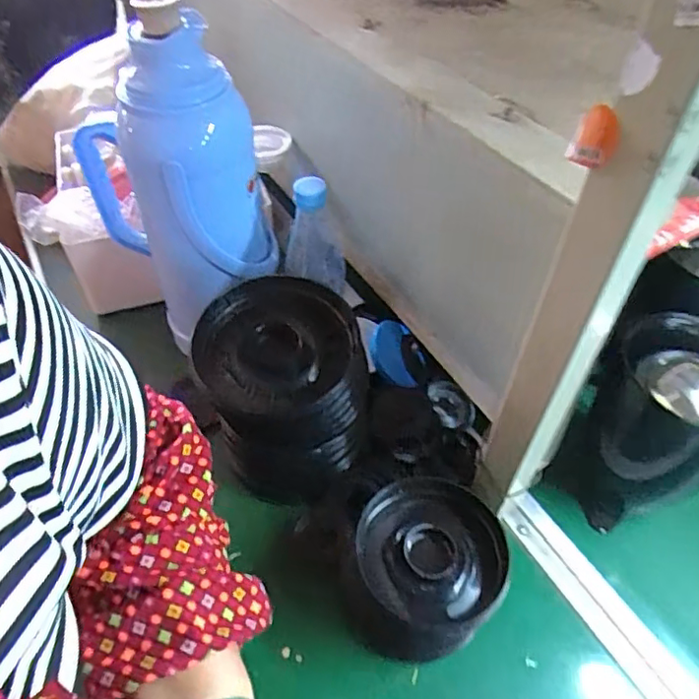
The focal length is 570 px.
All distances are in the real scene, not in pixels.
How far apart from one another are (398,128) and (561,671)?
518 millimetres

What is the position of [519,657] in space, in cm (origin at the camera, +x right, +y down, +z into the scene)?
(14.6, 26.4, 48.9)

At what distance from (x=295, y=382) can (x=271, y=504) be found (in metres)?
0.16

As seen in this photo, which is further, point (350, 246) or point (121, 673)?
point (350, 246)

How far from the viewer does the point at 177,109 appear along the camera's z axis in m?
0.48

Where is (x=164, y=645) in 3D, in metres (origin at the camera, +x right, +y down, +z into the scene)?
(-0.107, 0.172, 0.332)

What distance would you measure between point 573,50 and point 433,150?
0.20m

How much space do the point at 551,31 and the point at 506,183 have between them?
0.864 feet

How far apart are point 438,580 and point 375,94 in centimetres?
45.3

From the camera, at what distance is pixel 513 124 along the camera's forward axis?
0.45m

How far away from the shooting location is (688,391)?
496 millimetres

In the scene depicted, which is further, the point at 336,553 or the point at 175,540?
the point at 336,553

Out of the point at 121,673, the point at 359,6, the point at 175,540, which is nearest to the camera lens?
the point at 121,673

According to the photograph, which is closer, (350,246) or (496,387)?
(496,387)

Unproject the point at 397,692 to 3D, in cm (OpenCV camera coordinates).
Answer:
(3.9, 28.3, 47.1)

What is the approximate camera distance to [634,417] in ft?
1.74

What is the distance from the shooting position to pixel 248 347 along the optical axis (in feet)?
1.64

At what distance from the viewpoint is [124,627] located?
0.34 metres

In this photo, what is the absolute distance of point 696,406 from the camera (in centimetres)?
49.3

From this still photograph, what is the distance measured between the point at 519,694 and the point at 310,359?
1.073ft

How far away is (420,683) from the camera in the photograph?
47.6 centimetres

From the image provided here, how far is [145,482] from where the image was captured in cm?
37.2

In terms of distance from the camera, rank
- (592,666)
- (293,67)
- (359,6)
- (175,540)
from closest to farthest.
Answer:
(175,540) → (592,666) → (359,6) → (293,67)
